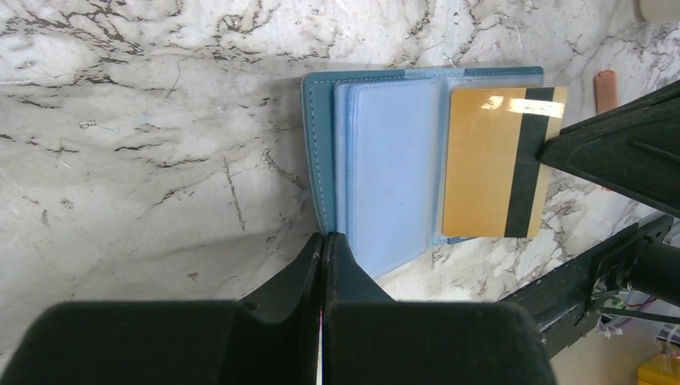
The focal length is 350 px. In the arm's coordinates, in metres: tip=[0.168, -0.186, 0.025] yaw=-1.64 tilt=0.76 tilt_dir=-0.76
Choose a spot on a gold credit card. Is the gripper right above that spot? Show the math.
Gold credit card: pixel (506, 119)
Spot straight below the gripper: (307, 226)
Offset right in the image ≈ 0.095 m
Offset up in the image ≈ 0.048 m
Image right, in the arm's axes = (cos(yaw), sin(yaw)) = (cos(-1.64), sin(-1.64)) = (-0.069, -0.998)
Image up, in the arm's axes = (-sin(yaw), cos(yaw)) = (0.998, -0.069)
Move = offset right · image right + offset up · image up = 0.095 · (-0.069, -0.998) + 0.048 · (0.998, -0.069) = (0.041, -0.098) m
Target = tip + move = (0.168, -0.186) + (0.041, -0.098) = (0.209, -0.284) m
Distance to move = √(0.041² + (-0.098)²) = 0.106 m
Lined up (within 0.02 m)? 0.106 ≥ 0.02, so no
